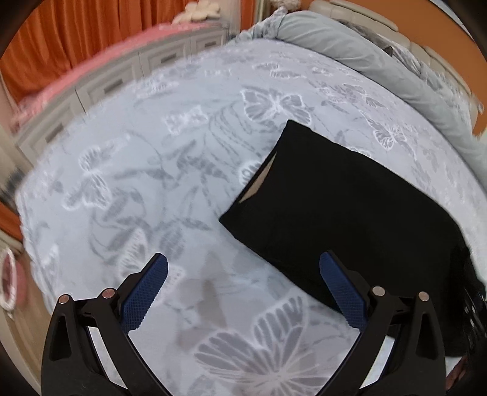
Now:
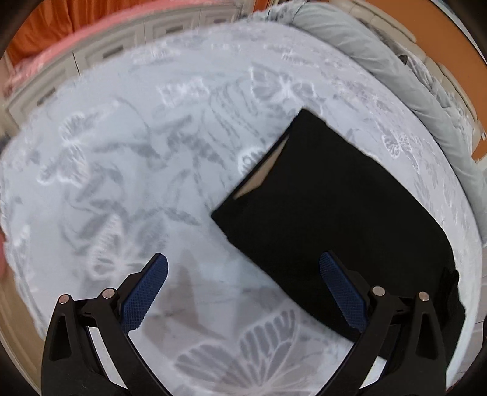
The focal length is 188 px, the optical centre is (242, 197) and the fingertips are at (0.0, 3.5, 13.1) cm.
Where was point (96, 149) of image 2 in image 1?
[116, 176]
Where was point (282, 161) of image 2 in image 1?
[275, 169]
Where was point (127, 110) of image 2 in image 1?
[138, 141]
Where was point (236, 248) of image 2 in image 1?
[244, 245]
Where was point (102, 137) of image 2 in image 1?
[119, 166]
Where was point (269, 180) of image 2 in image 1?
[264, 186]
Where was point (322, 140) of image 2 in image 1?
[310, 145]
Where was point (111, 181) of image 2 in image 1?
[132, 201]
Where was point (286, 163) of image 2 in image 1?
[280, 170]
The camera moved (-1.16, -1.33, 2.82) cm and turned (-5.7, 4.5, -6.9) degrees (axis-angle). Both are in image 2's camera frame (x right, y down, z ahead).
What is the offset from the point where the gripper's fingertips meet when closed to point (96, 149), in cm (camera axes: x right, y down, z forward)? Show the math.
Match in image 1: (116, 176)
Lens distortion: too large to triangulate
Depth by eye ≈ 15.3 cm
Right of the camera ≈ -15.7 cm
Down from the camera ≈ -5.2 cm
Offset = (right, down, depth) - fingertips = (-15.7, -5.2, 15.3) - (0.0, 3.5, 13.1) = (-15.7, -8.7, 2.2) cm
Between the fingers? no
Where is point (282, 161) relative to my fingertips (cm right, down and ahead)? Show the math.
Match in image 1: (275, 169)
Lens distortion: small
Corrected for the turn = (275, 169) rotated by (5.7, -4.5, 6.9) degrees = (265, 153)
Parallax in x = 265 - 282 = -17 px
Pixels from centre = 265 - 242 = 23 px
Depth = (focal length * move right - pixels from centre * move ahead) / parallax = (188 * (-1.16) - 23 * 2.82) / (-17) = (-218.08 - 64.86) / (-17) = -282.94 / (-17) = 16.6 cm
Right of the camera ≈ 3.7 cm
Down from the camera ≈ -3.3 cm
Offset = (right, down, depth) - fingertips = (3.7, -3.3, 16.6) - (0.0, 3.5, 13.1) = (3.7, -6.8, 3.5) cm
Between the fingers? no
